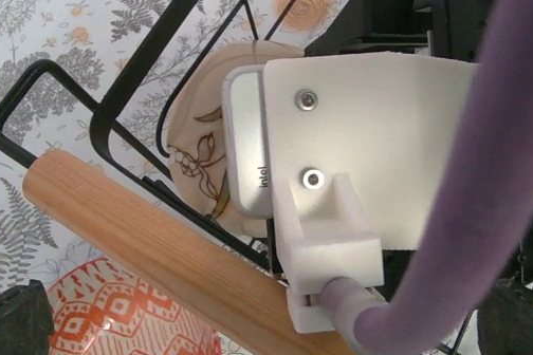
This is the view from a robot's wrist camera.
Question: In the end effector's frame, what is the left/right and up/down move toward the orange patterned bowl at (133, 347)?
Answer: To line the gripper up with the orange patterned bowl at (133, 347) in its own frame, it should move 79 millimetres left and 170 millimetres down.

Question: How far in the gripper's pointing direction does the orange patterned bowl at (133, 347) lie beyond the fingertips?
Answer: 135 millimetres.

